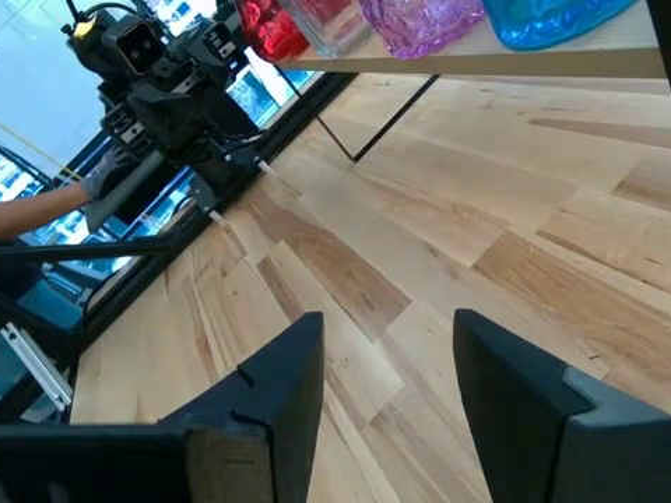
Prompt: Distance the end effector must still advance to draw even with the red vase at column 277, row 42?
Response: 35.5 centimetres

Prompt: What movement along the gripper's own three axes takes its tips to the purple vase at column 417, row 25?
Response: 2.3 centimetres to the right, 8.2 centimetres up, 14.9 centimetres forward

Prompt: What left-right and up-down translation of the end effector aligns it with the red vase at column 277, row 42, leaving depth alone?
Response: 7.5 centimetres to the left, 8.9 centimetres up

